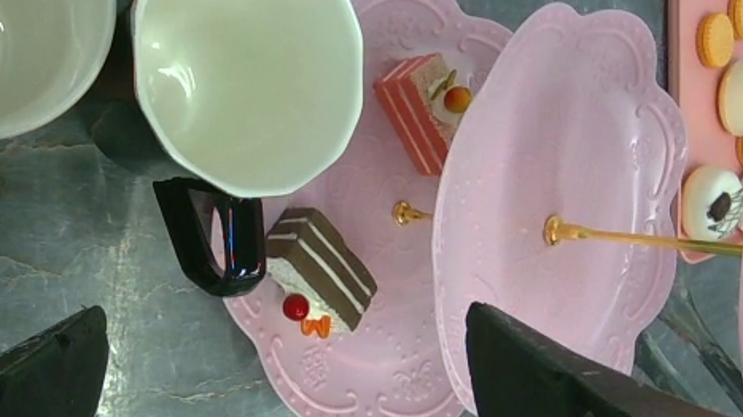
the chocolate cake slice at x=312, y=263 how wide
Best guess: 3.5 cm.

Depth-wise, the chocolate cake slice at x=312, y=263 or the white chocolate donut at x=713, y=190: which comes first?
The chocolate cake slice is nearer the lens.

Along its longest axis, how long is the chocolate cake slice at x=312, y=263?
About 6.8 cm.

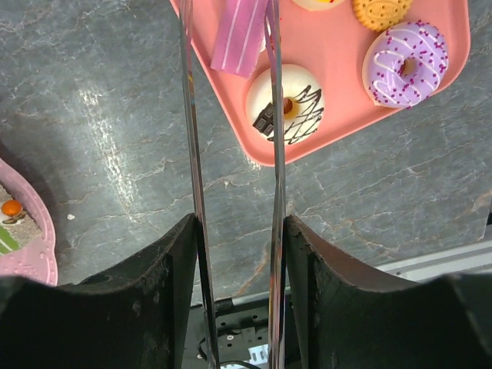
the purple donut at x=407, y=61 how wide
Best guess: 6.6 cm.

